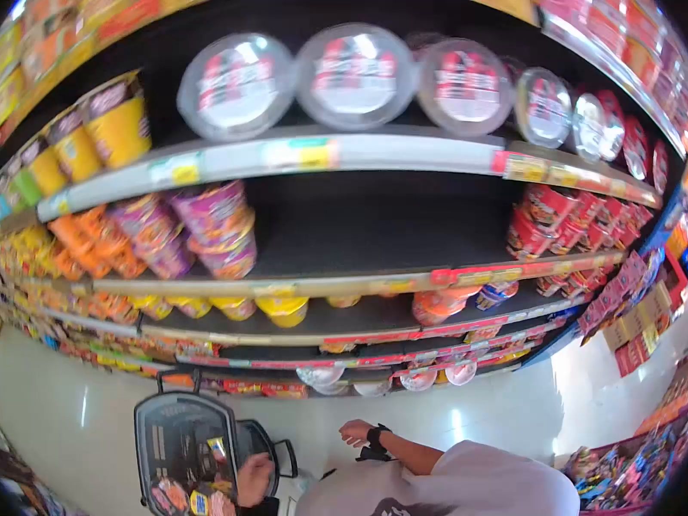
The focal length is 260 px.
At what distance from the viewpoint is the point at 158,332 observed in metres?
0.78

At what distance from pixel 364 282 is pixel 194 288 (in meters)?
0.35

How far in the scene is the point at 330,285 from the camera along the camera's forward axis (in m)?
0.49

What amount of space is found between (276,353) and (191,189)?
0.72 meters

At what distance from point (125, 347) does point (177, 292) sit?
2.643 ft

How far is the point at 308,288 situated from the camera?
0.49 meters

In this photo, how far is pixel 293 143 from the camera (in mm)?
287

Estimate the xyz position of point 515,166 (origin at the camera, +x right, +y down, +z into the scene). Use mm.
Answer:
(250, -131, 308)

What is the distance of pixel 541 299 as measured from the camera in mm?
772

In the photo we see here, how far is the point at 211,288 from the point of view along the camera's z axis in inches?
19.17

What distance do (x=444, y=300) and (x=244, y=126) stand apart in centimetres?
56.5

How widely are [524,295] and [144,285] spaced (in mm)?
1168

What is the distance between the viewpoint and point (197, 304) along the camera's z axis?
0.66 metres

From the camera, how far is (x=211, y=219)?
357 mm

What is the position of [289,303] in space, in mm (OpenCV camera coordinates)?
(-141, 119, 667)

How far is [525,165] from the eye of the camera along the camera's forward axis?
31.1 centimetres

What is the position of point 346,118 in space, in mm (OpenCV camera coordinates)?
(4, -165, 282)

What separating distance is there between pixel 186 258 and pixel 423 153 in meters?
0.48
